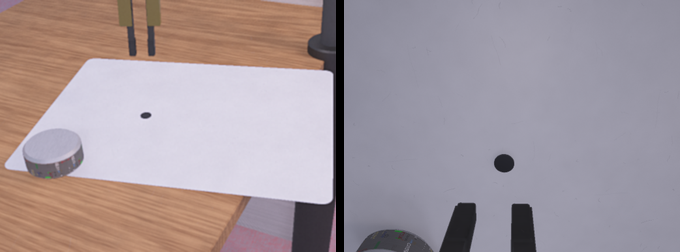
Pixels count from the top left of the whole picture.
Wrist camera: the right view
viewer distance to the coin at pixel (504, 163) (centimetres): 24.1
the spot at pixel (654, 159) depth (from camera) (centimetres): 23.7
the spot at pixel (402, 93) depth value (centimetres): 22.1
depth of the spot at pixel (432, 144) (centimetres): 23.9
sensor-to-spot at pixel (466, 192) distance (centimetres): 25.8
distance camera to the spot at pixel (602, 187) (centimetres): 25.0
viewer distance to the spot at pixel (478, 173) (centimetres): 24.9
